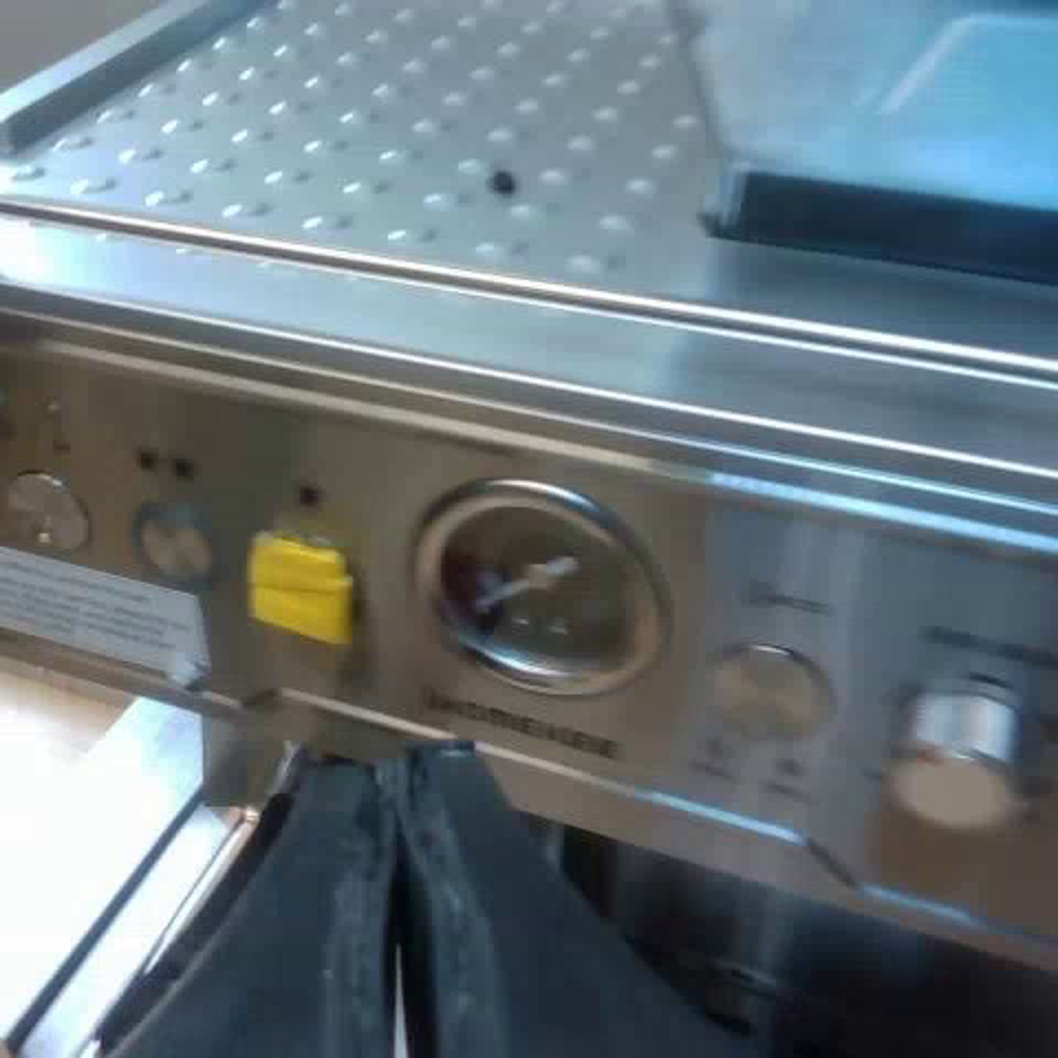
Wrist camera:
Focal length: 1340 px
Does the gauge @ x=532, y=574 measure wider than 1.2 in across? (Y/N)
Answer:
Y.
To pick up the yellow button @ x=300, y=585, how wide is it across? Tell me briefly.
Answer:
Roughly 0.8 in.
How much distance lies between the yellow button @ x=300, y=585 and the machine @ x=340, y=380, point to point? Tell me briefly.
Answer:
Close to 1.7 in.
